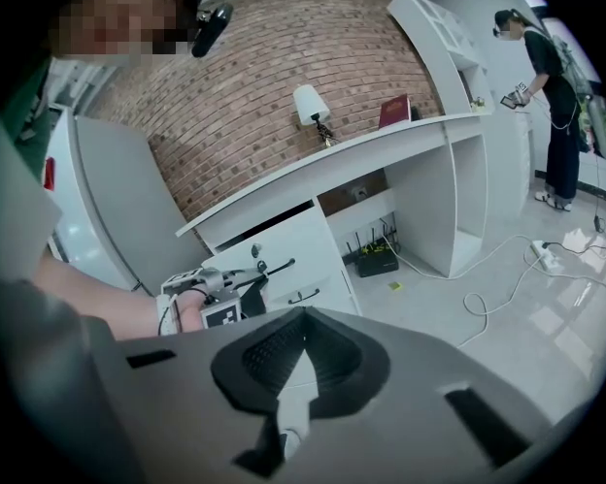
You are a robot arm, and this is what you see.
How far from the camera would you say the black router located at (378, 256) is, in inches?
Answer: 36.2 inches, roughly.
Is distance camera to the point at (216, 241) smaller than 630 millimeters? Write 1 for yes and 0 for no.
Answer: 1
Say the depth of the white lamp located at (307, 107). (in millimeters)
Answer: Its depth is about 537 millimeters.
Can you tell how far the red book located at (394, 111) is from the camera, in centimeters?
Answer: 46.8 centimeters, roughly.
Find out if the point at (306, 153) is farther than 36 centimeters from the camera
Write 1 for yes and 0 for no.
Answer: 1
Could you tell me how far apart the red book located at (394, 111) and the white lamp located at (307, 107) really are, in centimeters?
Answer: About 41.5 centimeters, straight-line.
